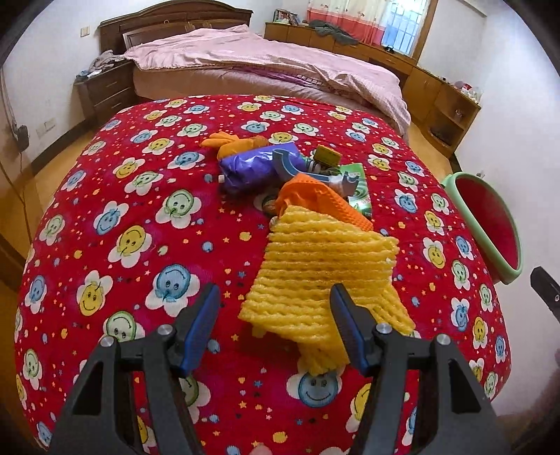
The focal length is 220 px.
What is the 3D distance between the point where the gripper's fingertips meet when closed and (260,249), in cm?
3.9

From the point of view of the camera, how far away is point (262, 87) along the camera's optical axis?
0.827 meters

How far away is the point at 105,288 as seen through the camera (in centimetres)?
12.1

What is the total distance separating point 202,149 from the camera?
22.8 cm

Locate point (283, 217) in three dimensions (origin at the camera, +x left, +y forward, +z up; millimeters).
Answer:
(-3, 124, 8)

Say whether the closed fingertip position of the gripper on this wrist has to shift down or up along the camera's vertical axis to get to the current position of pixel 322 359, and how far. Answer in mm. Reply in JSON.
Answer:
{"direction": "down", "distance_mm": 42}

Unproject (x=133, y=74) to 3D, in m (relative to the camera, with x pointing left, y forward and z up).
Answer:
(1.100, 1.018, 1.197)

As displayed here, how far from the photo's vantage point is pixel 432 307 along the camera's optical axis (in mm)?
148

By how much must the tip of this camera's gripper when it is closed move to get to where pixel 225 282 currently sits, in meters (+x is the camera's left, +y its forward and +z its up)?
(0.035, 0.011, 0.000)

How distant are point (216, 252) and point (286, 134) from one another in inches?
7.69

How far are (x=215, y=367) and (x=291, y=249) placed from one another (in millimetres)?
87

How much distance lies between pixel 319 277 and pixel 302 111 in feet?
1.037

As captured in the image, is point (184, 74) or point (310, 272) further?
point (184, 74)

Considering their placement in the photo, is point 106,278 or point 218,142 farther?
point 218,142

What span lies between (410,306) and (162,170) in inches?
10.67

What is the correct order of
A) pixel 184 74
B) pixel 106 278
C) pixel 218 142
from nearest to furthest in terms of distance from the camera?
pixel 106 278, pixel 218 142, pixel 184 74

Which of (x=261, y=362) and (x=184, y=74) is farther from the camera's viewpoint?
(x=184, y=74)

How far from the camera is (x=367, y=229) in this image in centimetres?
13.6

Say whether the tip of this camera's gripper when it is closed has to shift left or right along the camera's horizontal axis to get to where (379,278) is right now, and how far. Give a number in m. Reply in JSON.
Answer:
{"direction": "right", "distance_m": 0.062}

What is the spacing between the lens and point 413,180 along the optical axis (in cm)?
25.7

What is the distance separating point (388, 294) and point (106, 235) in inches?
8.88

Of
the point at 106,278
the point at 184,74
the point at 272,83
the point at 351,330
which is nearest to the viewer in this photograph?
the point at 351,330

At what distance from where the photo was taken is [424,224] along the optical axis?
208 mm

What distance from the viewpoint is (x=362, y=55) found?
2035 mm

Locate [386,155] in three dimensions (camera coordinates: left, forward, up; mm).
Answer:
(-165, 283, 116)

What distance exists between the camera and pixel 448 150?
1771 millimetres

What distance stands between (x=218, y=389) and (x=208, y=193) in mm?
158
